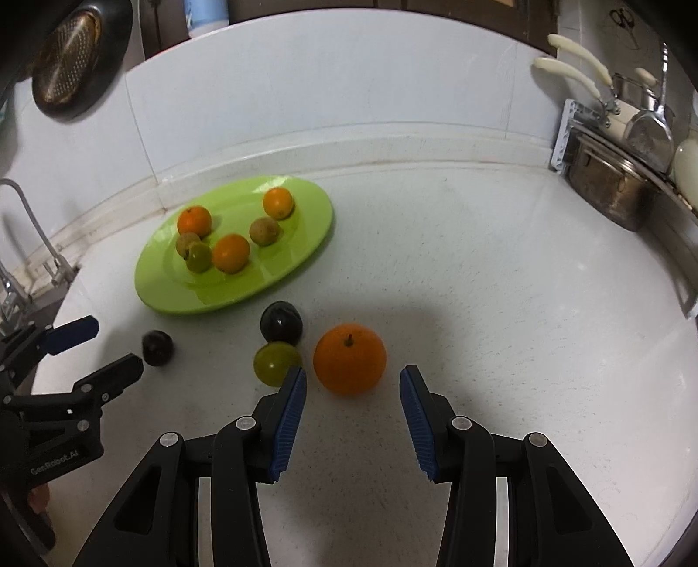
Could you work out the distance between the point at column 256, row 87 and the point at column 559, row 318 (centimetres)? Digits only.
41.2
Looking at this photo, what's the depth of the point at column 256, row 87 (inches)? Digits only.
9.6
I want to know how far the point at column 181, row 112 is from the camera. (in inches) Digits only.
9.3
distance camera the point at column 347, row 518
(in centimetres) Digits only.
10.2
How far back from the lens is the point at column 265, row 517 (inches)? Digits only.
4.0
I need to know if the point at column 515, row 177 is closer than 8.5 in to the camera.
No
